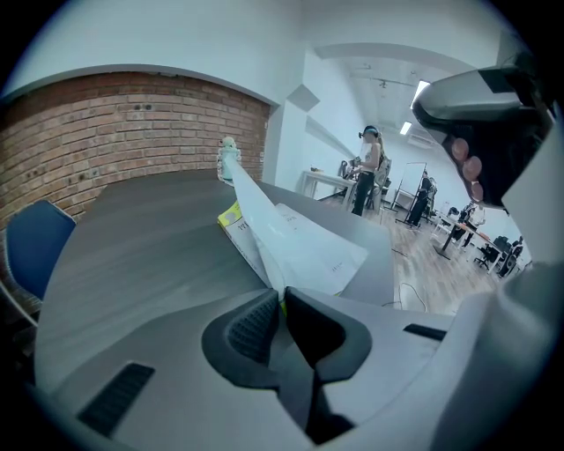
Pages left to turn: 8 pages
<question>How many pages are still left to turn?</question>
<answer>There are 8 pages left to turn.</answer>
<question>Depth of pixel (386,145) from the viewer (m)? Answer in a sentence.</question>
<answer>That's 4.179m.</answer>
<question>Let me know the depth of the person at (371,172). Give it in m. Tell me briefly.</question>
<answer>Close to 1.702m.</answer>
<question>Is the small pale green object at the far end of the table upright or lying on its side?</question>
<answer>It is standing upright.</answer>
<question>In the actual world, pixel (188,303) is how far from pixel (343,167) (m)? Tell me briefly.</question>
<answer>approx 4.855m</answer>
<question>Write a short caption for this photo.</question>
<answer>Gripper handling pages on a grey table</answer>
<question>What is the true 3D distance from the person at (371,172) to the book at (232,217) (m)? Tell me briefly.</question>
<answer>Close to 2.155m.</answer>
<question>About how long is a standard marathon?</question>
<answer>A standard marathon is about 42.2 kilometres long.</answer>
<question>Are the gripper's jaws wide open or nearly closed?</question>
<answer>Nearly closed</answer>
